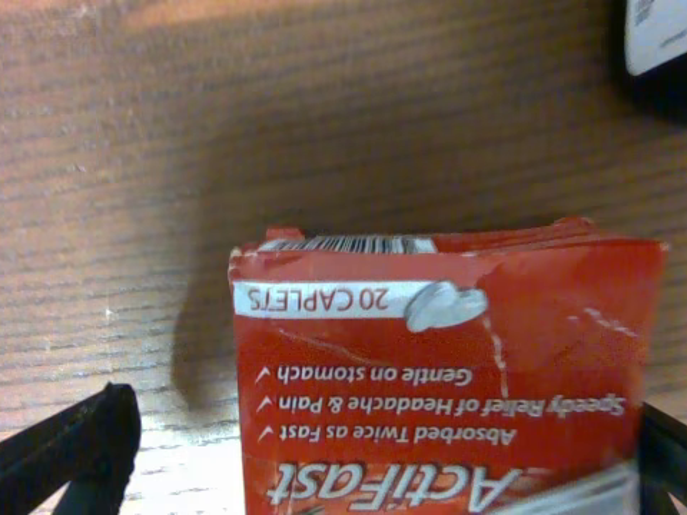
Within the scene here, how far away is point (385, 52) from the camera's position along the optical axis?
9.9 cm

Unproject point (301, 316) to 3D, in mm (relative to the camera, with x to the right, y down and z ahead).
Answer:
(-6, 9, 71)

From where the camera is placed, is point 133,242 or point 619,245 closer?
point 619,245

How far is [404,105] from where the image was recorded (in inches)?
3.96

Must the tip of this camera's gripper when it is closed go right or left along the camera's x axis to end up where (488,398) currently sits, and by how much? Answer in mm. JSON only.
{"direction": "right", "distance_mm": 18}

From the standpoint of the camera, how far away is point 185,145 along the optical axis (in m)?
0.10

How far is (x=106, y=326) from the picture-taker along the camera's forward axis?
0.368 ft

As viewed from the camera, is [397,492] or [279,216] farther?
[279,216]

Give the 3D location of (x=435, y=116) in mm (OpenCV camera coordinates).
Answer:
(20, -31, 100)

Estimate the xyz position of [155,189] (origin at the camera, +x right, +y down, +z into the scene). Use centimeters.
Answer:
(-4.3, -1.5, 10.7)

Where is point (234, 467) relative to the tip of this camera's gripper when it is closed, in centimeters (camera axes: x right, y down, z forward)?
(-3.1, 1.7, 1.9)

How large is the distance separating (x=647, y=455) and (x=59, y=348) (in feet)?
0.41

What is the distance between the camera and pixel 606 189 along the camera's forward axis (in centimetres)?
10.0

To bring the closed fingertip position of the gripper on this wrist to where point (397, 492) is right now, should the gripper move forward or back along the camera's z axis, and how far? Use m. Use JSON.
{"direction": "back", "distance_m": 0.019}

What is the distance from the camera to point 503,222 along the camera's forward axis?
0.10 metres

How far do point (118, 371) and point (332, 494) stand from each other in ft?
0.21

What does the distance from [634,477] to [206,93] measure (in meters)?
0.11

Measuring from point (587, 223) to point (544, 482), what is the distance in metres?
0.05

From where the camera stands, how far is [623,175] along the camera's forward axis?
0.10 metres

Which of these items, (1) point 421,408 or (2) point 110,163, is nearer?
(1) point 421,408

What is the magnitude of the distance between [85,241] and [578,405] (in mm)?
108

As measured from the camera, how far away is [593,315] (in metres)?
0.07

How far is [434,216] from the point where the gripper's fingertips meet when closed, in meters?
0.05

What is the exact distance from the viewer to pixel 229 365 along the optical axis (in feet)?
0.36

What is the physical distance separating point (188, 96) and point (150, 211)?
0.03 m
